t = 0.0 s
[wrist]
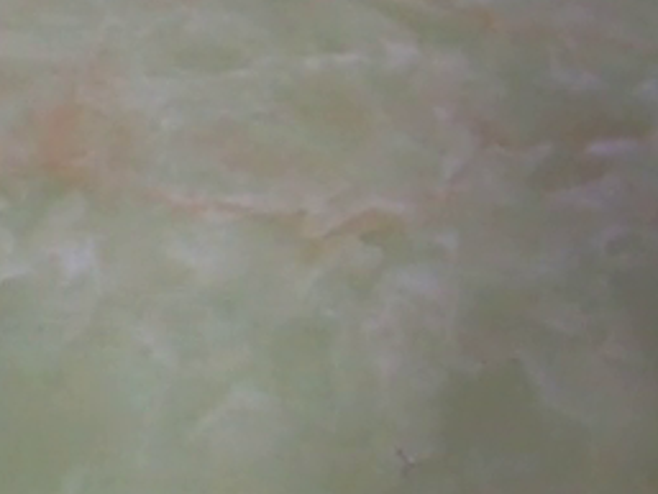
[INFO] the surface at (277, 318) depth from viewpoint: 27.7 centimetres
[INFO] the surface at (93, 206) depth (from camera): 29.2 centimetres
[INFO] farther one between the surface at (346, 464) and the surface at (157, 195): the surface at (157, 195)
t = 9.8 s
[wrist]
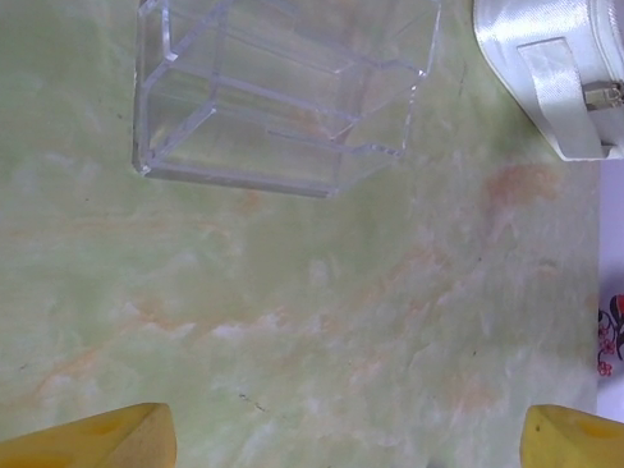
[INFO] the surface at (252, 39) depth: 22.2 centimetres
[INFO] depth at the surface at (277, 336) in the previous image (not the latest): 27.3 centimetres
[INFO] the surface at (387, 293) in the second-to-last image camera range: 28.7 centimetres
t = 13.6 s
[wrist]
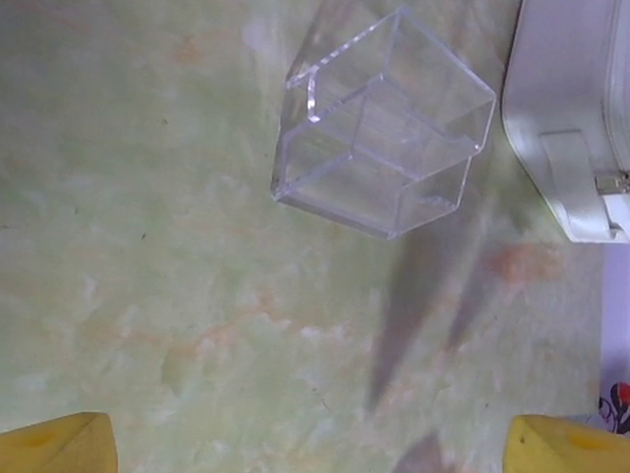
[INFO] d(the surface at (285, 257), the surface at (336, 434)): 10.7 centimetres
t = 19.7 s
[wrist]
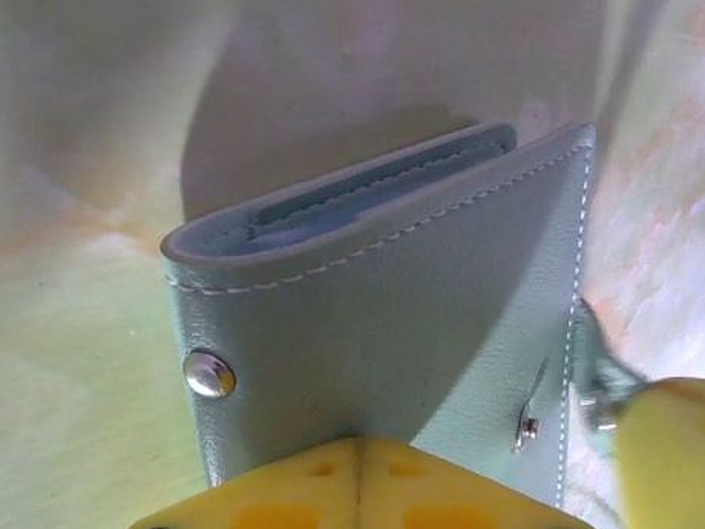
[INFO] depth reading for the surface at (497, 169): 9.1 centimetres
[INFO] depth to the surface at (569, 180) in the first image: 32.2 centimetres
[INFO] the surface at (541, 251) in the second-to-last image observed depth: 54.8 centimetres
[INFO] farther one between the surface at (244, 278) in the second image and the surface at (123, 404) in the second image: the surface at (244, 278) in the second image
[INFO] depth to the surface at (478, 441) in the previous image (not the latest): 43.7 centimetres
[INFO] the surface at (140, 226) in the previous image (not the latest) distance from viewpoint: 21.1 centimetres
